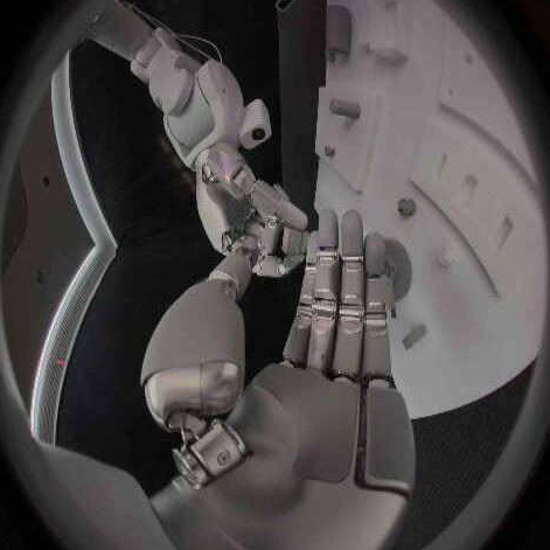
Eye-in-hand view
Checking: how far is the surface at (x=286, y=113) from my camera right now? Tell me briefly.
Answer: Looks like 40.0 cm.
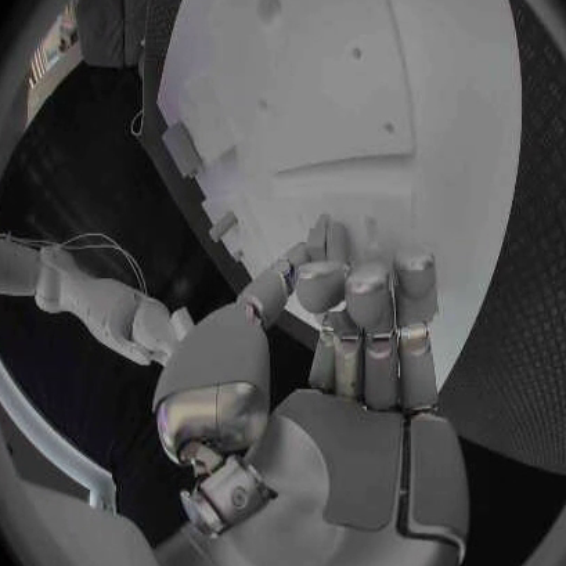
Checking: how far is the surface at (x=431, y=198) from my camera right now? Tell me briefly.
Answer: Looks like 7.5 cm.
